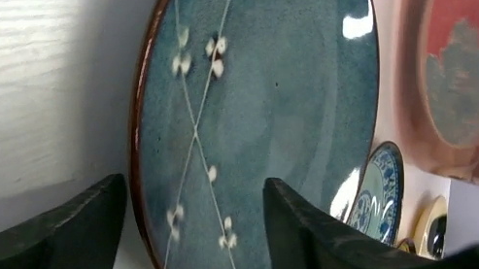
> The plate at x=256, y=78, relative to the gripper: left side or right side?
Right.
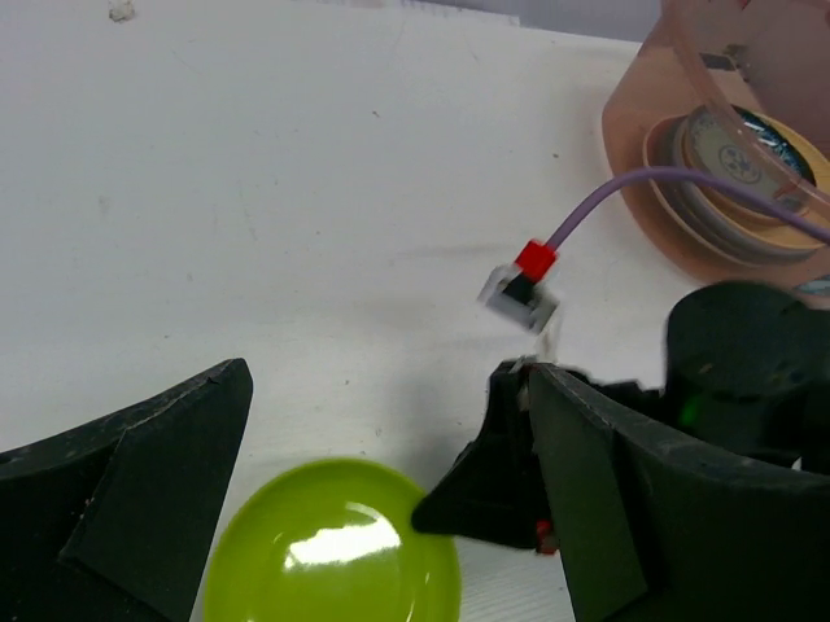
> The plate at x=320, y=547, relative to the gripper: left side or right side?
Left.
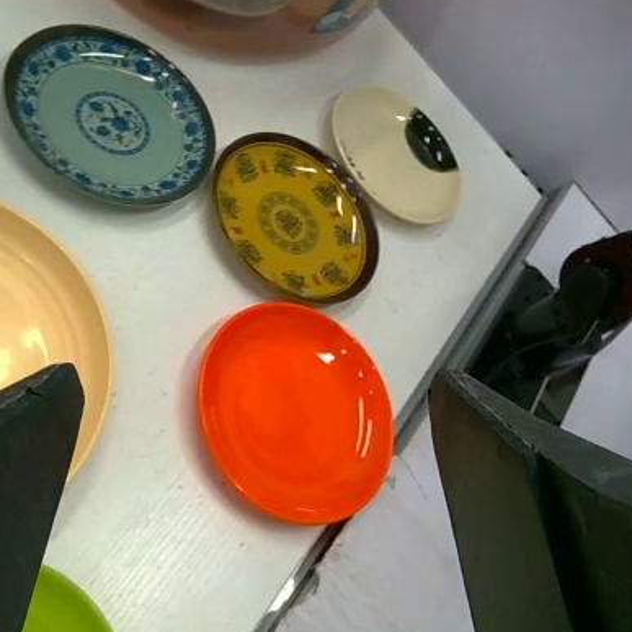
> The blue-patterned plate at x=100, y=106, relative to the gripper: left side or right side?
Left.
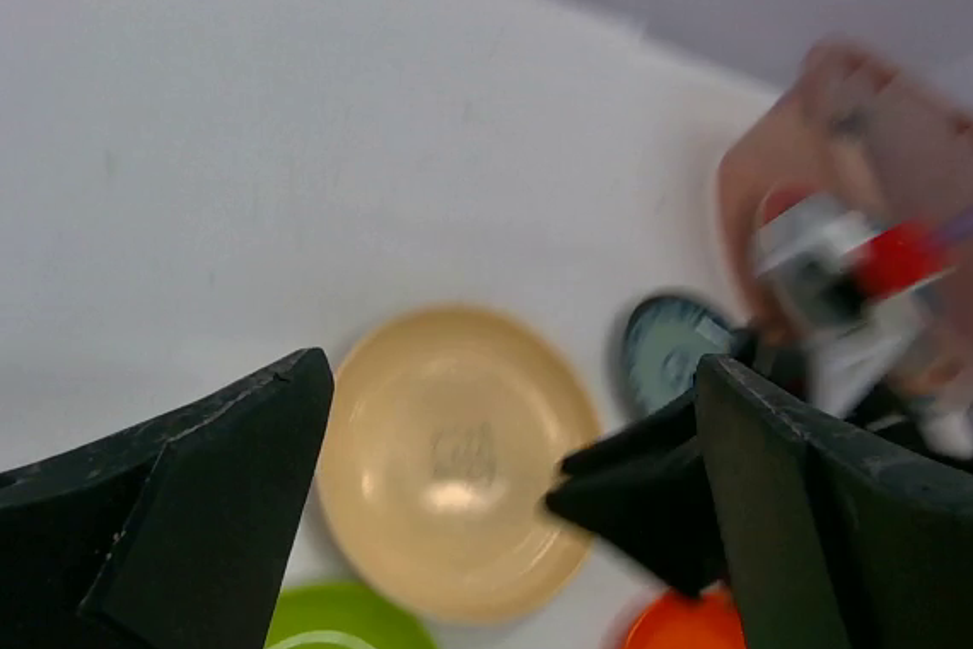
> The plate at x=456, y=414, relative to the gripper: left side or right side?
Left.
